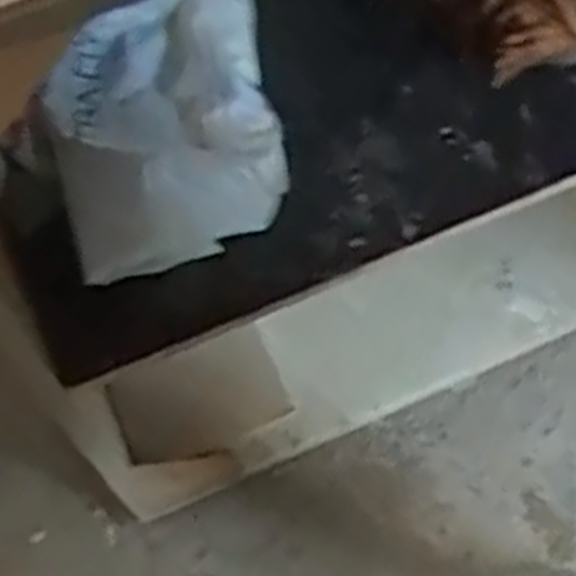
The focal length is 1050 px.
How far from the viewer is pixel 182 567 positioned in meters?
1.257

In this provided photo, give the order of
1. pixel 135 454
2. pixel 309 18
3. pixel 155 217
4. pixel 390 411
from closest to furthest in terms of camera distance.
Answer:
pixel 155 217
pixel 309 18
pixel 135 454
pixel 390 411

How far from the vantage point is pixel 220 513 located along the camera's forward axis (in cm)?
123.5

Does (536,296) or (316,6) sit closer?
(316,6)

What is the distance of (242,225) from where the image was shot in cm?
88.8

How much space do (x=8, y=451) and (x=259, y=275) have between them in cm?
65.3

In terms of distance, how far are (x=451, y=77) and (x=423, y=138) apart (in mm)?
76

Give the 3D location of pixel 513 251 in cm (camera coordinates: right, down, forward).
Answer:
(28.6, -4.6, 131.9)

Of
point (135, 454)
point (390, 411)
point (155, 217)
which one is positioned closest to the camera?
point (155, 217)

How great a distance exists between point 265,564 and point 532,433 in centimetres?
35.8

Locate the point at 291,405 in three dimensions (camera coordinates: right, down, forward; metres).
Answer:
(0.005, 0.138, 1.249)

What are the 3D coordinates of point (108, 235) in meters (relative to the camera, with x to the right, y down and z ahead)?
(-0.146, -0.043, 0.862)

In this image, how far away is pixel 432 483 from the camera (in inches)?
49.51

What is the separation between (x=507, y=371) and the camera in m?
1.306

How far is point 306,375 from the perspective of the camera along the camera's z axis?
1.240 meters

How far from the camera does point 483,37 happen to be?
973 millimetres

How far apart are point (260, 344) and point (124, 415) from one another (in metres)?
0.198

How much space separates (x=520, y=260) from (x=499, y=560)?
367 millimetres

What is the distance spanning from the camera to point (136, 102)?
3.006ft

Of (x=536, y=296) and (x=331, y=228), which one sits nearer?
(x=331, y=228)

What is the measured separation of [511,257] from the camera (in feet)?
4.318

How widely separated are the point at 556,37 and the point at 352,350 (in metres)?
0.473

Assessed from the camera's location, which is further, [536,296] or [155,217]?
[536,296]
